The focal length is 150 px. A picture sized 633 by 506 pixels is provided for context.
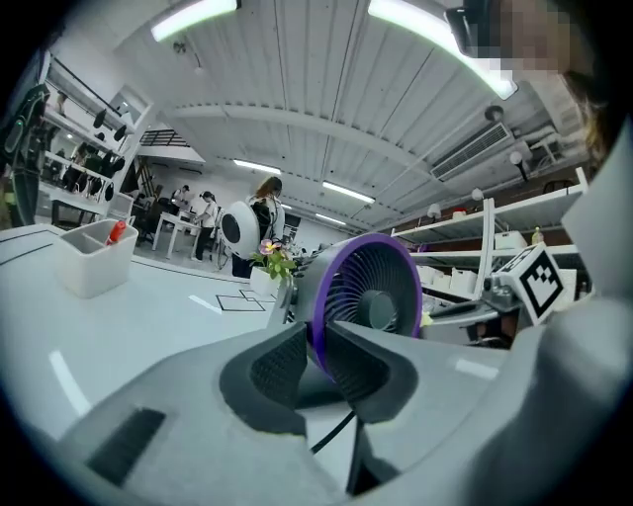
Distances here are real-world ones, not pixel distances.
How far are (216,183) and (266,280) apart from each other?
17.146 ft

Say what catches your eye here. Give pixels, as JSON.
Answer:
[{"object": "fan", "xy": [365, 290]}]

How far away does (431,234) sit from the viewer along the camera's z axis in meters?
2.10

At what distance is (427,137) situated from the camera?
150.3 cm

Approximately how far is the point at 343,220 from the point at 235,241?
4.44 meters

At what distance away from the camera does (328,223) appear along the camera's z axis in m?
5.07

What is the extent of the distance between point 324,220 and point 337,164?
2.28 meters

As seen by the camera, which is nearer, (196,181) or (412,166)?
(412,166)

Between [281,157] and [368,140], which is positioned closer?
[368,140]

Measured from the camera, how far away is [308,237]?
495.6 cm

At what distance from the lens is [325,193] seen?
14.318ft

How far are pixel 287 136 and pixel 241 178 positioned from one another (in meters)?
2.46

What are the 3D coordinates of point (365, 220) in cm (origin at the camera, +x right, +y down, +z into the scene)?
(168.8, -90.9, 502.7)

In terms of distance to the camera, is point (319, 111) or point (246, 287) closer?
point (246, 287)

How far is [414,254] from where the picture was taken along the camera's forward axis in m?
2.03

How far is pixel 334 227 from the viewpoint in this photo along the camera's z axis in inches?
197.93

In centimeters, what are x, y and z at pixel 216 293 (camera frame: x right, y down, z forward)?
(-22.9, 10.5, 29.4)

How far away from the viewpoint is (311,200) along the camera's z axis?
4.72 metres
